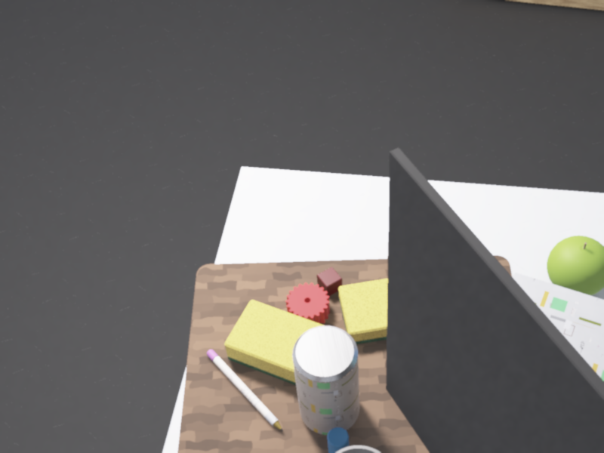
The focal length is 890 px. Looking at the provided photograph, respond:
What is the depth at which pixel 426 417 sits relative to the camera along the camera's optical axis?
825 millimetres

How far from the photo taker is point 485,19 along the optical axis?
2.57 m

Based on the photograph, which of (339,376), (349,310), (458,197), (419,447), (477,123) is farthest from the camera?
(477,123)

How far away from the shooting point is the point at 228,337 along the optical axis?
102.1 cm

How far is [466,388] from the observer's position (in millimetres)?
702

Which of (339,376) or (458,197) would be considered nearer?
(339,376)

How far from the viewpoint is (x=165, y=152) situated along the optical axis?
230.8cm

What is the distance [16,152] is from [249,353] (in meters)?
1.54

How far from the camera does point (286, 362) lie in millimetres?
993

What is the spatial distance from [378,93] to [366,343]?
1453 millimetres

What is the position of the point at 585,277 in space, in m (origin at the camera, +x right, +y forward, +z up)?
(0.322, 1.016, -0.058)

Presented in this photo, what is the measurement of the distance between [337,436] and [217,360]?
18.2 cm

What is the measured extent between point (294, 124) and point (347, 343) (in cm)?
149.5

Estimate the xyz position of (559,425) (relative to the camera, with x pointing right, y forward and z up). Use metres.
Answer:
(0.166, 0.577, -0.128)

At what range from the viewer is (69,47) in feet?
8.57

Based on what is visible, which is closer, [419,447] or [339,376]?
[339,376]

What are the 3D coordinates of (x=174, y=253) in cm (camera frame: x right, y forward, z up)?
(-30.0, 209.4, -6.3)

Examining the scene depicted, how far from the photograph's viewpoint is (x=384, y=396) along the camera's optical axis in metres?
0.99

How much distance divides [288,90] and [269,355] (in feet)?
4.99

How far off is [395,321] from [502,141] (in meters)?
1.55

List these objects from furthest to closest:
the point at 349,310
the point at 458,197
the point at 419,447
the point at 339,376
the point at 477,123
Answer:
the point at 477,123 → the point at 458,197 → the point at 349,310 → the point at 419,447 → the point at 339,376

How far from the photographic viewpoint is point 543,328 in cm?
54.2

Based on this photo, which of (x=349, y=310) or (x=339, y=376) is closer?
(x=339, y=376)
